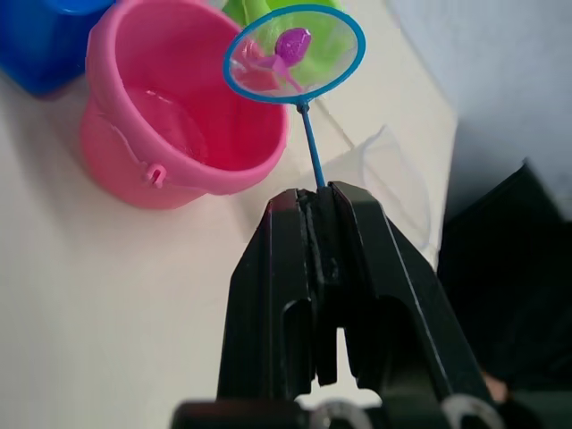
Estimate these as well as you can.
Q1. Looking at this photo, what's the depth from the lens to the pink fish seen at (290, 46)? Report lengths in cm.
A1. I'd say 18.4 cm.

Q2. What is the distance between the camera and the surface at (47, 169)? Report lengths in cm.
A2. Depth: 21.4 cm.

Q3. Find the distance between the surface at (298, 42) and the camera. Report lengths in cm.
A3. Somewhere near 18.3 cm.

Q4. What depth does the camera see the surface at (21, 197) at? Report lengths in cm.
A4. It's about 20.0 cm away.

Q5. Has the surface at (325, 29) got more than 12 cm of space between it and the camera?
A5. Yes

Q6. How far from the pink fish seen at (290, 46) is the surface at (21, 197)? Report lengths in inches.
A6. Around 6.9 in, point to point.

